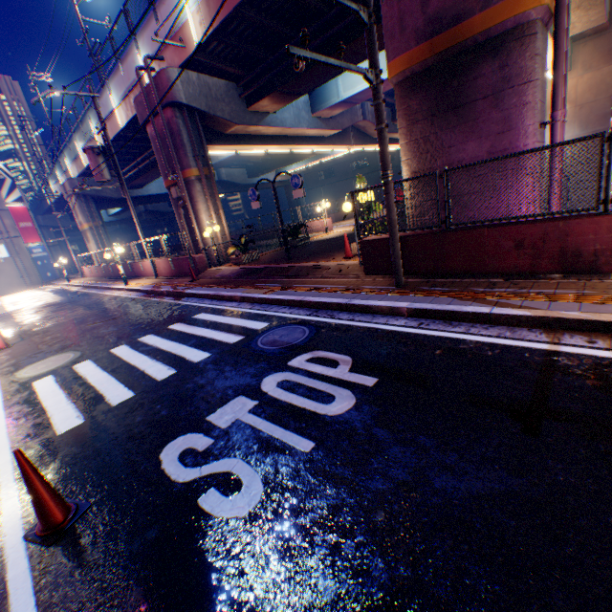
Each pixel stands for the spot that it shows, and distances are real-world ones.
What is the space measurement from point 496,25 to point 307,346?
745cm

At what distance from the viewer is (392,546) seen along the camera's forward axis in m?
2.10

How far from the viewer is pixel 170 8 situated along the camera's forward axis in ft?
42.8

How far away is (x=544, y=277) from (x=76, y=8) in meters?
30.0

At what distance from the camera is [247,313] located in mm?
8211

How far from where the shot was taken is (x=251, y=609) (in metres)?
1.92

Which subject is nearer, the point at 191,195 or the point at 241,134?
the point at 191,195

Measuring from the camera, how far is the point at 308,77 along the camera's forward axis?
47.1 feet

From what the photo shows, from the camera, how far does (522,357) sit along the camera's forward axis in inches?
152

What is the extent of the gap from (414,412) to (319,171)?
62552 mm

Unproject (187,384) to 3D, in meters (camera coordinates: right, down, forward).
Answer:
(-1.92, 1.28, 4.98)

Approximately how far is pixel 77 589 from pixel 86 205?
3615 centimetres

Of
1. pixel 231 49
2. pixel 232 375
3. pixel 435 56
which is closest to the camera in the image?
pixel 232 375

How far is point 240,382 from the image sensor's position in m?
4.71

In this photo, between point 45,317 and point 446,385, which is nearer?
point 446,385

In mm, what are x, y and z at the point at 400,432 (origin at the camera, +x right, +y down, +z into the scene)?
(946, 1272, 3072)

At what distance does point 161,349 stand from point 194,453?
406 centimetres

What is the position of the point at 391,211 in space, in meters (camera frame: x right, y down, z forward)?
(1.80, -1.98, 6.45)

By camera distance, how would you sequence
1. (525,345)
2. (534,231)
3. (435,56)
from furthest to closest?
(435,56), (534,231), (525,345)

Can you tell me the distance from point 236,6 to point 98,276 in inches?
1017

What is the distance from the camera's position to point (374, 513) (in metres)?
2.34

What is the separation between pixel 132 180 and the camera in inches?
1161

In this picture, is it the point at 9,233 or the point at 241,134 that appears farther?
the point at 9,233
